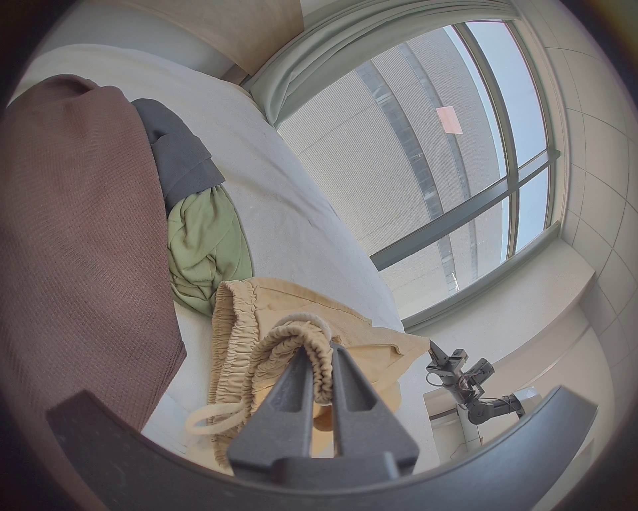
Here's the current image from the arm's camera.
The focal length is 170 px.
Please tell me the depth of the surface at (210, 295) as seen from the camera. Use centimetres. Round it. about 14 cm
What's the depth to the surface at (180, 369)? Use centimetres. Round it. about 9 cm
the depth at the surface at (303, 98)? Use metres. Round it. about 0.70 m
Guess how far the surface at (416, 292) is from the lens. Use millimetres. about 1672 mm
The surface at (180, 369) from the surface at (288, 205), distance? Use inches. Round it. about 15 in
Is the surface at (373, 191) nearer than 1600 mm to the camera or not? yep
